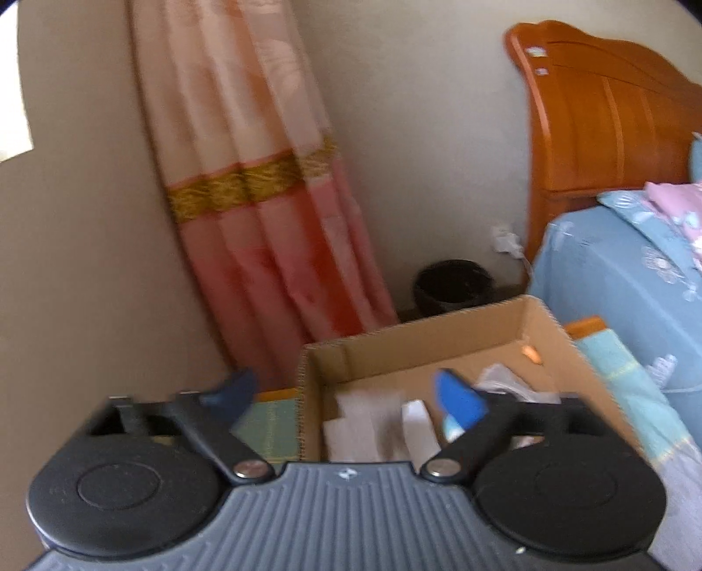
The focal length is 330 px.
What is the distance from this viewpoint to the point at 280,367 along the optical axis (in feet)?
2.108

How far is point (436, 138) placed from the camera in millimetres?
863

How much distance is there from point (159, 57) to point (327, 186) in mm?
385

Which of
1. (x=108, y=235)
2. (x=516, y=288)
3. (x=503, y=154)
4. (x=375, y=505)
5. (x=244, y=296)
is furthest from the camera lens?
(x=516, y=288)

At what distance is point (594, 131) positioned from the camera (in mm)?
702

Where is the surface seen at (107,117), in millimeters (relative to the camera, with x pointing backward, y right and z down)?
(-305, -328, -243)

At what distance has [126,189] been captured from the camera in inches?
14.16

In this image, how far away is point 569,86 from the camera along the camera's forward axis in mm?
658

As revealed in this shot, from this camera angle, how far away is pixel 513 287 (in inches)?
46.46

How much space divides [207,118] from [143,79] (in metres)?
0.149

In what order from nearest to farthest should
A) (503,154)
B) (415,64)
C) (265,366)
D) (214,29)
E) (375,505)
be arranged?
(375,505) < (214,29) < (265,366) < (415,64) < (503,154)

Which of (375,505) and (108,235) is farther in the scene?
(108,235)

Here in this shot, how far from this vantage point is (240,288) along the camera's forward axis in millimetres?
564

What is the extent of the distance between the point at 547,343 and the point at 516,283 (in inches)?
39.58

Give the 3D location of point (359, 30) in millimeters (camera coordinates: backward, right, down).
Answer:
(-668, 34, -712)

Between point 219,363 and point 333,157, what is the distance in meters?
0.464

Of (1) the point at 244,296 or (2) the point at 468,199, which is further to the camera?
(2) the point at 468,199

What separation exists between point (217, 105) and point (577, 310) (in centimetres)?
98.3

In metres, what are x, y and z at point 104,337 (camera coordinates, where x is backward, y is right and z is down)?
(-0.278, -0.261, 0.045)

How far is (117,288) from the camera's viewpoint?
320mm

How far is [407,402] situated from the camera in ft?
1.004

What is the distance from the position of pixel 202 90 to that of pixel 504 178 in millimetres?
935

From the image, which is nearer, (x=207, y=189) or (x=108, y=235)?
(x=108, y=235)
